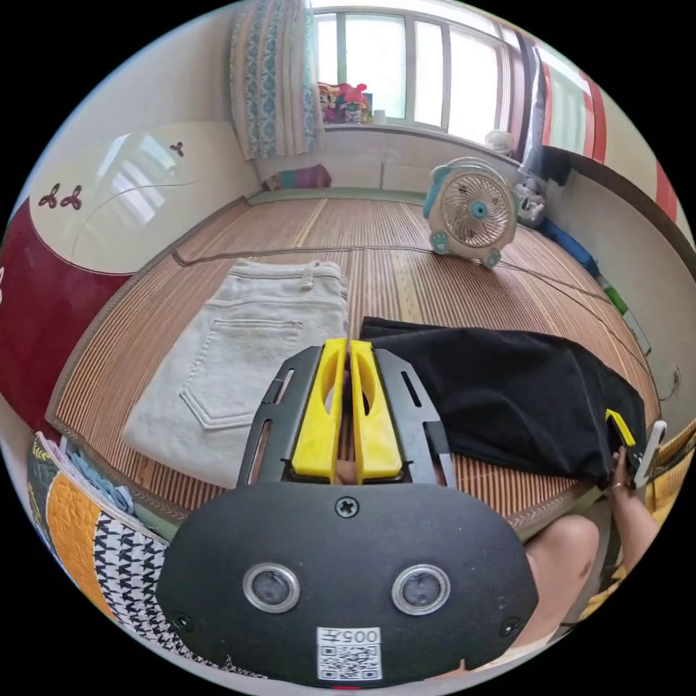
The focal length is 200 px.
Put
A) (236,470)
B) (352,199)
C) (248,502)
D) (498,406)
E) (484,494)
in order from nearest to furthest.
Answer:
(248,502)
(236,470)
(484,494)
(498,406)
(352,199)

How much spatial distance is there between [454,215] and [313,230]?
1.713 feet

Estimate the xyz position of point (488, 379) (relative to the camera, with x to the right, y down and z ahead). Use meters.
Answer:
(0.245, 0.048, 0.310)

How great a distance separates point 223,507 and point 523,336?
1.779ft

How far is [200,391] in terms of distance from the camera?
0.221 meters

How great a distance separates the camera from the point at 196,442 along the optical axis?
0.185 metres

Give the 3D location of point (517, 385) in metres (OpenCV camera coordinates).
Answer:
(0.314, 0.061, 0.303)

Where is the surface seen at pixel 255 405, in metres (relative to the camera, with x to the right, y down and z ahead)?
(-0.106, 0.059, 0.210)

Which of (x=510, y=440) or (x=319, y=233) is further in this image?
(x=319, y=233)

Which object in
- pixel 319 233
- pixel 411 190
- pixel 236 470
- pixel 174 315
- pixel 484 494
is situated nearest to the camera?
pixel 236 470

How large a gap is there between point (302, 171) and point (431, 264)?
1.372 m

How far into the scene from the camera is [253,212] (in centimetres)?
96.7

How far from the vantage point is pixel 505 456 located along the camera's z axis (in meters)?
0.251

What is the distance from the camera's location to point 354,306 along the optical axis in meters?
0.438

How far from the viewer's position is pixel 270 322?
270 mm

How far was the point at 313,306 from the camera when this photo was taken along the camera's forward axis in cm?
28.2

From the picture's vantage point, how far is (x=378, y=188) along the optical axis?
1.236 metres

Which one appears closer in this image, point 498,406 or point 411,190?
point 498,406

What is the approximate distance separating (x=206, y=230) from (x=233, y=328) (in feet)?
2.989

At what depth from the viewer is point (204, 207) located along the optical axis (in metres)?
0.726

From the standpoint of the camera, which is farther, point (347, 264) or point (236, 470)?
point (347, 264)

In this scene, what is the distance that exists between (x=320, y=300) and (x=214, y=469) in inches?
10.10

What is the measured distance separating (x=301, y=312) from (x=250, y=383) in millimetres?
119
